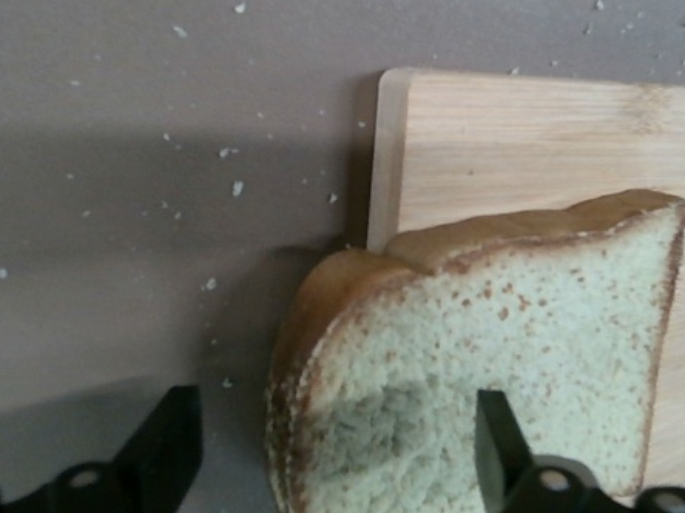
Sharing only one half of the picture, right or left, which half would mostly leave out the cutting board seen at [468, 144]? Left
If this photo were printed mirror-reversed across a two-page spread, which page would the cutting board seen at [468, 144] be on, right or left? Left
